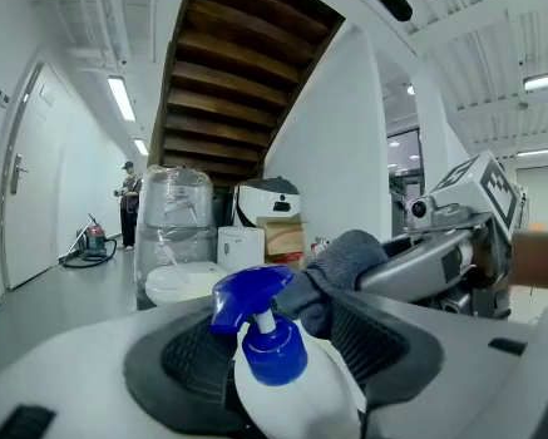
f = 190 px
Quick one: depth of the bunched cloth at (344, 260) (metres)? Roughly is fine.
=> 0.12
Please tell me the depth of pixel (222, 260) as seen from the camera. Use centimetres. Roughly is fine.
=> 125
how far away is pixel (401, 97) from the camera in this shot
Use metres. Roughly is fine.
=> 2.95
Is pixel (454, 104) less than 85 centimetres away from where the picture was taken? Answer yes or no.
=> no
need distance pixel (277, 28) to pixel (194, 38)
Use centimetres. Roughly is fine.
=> 70
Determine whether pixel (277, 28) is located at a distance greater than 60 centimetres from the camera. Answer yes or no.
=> yes
